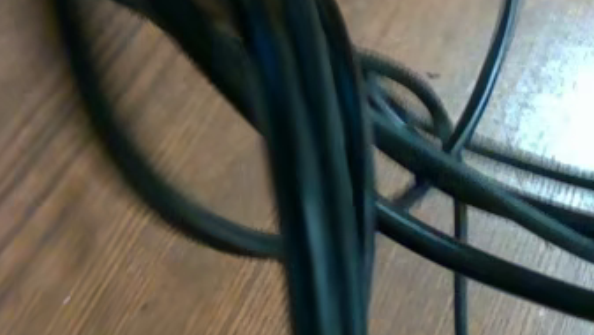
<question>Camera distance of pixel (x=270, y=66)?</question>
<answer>0.068 m</answer>
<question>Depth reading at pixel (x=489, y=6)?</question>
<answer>0.255 m</answer>
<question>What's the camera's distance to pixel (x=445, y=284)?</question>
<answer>0.213 m</answer>
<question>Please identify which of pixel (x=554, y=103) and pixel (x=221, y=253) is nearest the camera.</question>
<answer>pixel (x=221, y=253)</answer>
